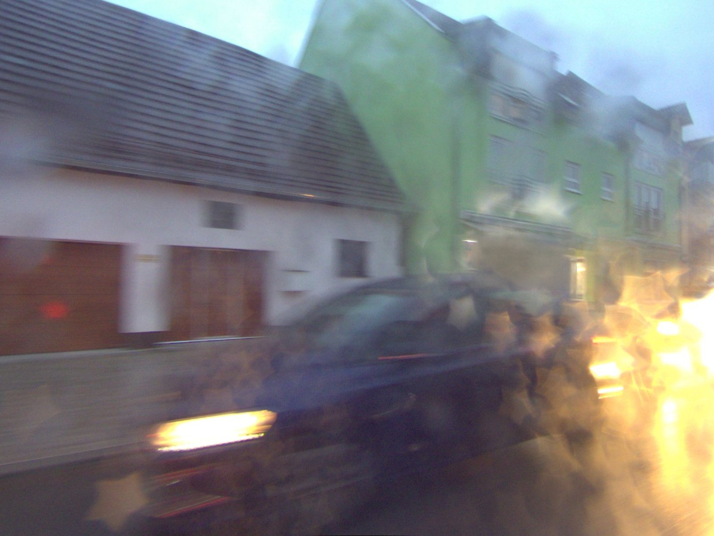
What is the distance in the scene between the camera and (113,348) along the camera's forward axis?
8982mm

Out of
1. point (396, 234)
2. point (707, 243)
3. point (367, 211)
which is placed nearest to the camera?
point (367, 211)

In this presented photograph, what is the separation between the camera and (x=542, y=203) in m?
15.4

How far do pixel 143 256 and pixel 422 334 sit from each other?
25.1 feet

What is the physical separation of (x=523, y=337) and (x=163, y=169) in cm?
814

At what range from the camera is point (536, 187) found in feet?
49.9

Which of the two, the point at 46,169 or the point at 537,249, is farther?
the point at 537,249

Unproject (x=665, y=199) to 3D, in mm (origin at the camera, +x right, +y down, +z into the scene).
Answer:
(15145, -3206, 21255)

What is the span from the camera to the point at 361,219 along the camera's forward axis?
12.5 m

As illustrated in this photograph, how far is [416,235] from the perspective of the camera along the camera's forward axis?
13309 millimetres

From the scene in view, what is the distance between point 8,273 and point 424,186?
10081 mm

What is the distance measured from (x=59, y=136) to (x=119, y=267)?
2.58 metres

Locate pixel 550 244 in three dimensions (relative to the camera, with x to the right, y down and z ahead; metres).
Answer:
(7.05, -0.84, 15.83)

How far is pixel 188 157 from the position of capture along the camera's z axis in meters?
9.79

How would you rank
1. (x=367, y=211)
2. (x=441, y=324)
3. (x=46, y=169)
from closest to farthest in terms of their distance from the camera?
(x=441, y=324) → (x=46, y=169) → (x=367, y=211)

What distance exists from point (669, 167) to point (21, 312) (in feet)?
86.0

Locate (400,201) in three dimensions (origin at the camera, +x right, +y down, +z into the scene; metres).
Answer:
(1.32, -1.90, 13.11)

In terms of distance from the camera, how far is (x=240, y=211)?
10.5m

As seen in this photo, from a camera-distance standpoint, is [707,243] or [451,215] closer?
[451,215]

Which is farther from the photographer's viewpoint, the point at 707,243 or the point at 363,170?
the point at 707,243

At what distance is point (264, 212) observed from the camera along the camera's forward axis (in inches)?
425

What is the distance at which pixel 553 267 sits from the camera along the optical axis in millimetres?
15964

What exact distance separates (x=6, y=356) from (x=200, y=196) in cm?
456
